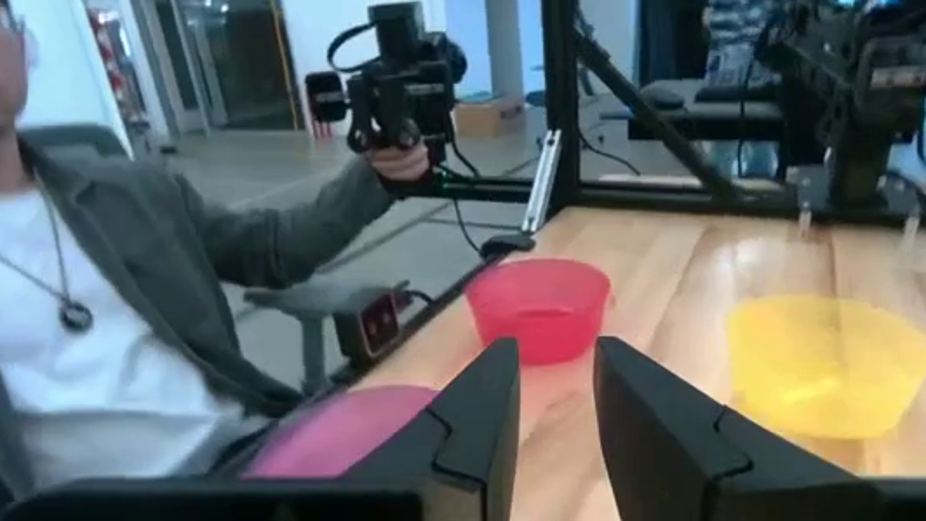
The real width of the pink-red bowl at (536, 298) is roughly 9.9 cm.
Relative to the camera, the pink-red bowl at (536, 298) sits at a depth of 49.4 cm.
